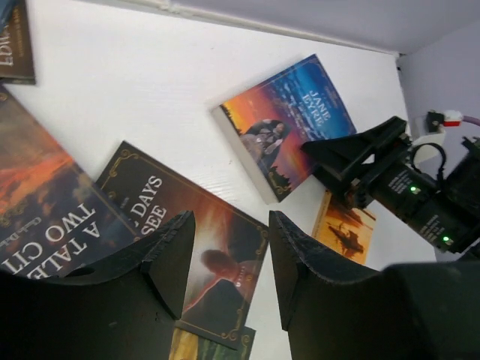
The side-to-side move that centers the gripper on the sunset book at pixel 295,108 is 3.3 inches right.
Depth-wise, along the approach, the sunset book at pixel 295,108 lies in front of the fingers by 10.6 inches.
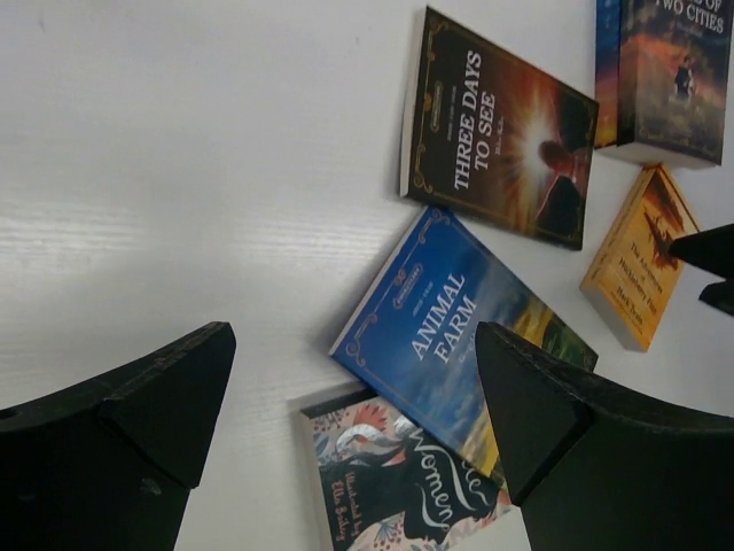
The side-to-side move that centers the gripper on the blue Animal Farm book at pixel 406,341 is 1.2 inches right.
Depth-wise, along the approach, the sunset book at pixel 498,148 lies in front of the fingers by 9.0 inches.
